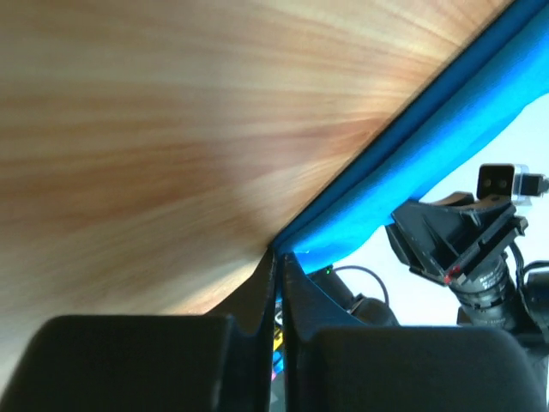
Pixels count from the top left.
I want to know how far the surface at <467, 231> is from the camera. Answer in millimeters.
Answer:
I'd estimate 307 mm.
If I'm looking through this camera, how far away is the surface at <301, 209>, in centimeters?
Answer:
I'd say 12.8 cm.
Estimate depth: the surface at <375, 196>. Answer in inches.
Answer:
Maybe 5.1 in.
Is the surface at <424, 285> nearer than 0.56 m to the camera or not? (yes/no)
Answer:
No.
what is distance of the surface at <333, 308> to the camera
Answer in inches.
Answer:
Maybe 3.2 in.
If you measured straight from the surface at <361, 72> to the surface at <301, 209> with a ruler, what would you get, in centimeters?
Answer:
roughly 7.0 cm
